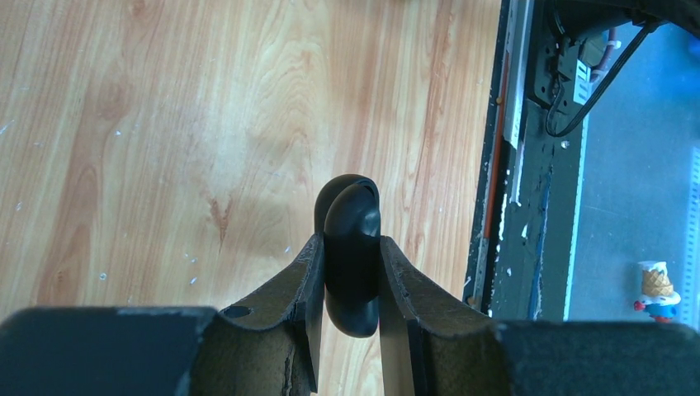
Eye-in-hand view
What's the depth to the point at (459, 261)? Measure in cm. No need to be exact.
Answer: 30 cm.
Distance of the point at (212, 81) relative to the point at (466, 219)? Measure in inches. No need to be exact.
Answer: 9 in.
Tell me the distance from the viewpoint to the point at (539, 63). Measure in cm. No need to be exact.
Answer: 34 cm.
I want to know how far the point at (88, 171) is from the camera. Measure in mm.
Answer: 165 mm.
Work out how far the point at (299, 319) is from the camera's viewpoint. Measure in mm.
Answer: 70 mm.
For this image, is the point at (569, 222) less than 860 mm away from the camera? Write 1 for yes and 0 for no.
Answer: 1
